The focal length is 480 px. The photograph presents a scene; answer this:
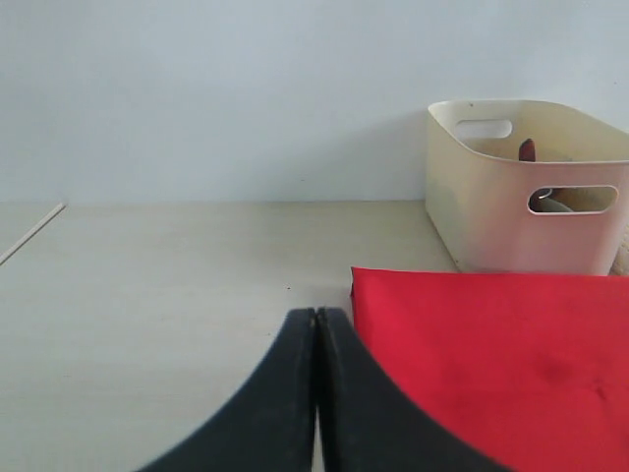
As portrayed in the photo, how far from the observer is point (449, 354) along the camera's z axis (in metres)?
0.386

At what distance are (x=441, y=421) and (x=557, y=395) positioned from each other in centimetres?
9.0

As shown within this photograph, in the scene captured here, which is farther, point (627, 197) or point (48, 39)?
point (48, 39)

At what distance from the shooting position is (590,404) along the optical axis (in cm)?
34.5

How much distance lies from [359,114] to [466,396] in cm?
38.1

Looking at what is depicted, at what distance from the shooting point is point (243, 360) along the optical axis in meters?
0.405

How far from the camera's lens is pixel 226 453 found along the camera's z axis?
0.061 meters

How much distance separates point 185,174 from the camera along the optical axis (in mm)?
669

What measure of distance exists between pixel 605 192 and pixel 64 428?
0.487 meters

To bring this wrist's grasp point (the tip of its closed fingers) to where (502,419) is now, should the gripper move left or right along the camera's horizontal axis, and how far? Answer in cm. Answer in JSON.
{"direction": "right", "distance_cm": 12.9}

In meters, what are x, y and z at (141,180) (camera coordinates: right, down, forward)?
(-0.238, -0.047, 0.674)

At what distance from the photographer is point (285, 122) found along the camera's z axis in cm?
63.1

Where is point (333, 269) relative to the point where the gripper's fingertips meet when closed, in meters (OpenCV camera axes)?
(0.021, 0.029, 0.407)

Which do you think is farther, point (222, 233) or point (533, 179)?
point (222, 233)

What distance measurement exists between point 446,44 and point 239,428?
0.592 m

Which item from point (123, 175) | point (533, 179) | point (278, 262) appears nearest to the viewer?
point (533, 179)

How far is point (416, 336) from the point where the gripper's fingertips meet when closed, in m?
0.299

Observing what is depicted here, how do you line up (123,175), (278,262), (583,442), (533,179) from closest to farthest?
(583,442), (533,179), (278,262), (123,175)

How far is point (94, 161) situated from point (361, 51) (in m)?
0.383

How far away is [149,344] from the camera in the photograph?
0.426 m

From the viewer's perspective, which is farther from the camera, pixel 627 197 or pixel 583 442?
pixel 627 197

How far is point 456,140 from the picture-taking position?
474mm

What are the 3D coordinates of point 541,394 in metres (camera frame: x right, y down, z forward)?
(0.165, 0.130, 0.354)

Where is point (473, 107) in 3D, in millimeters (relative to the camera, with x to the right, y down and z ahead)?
(206, -137, 625)

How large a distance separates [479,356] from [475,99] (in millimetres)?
356

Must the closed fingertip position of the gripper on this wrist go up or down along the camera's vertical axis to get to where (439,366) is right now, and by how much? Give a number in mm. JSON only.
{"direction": "down", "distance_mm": 86}

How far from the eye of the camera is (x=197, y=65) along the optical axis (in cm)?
59.7
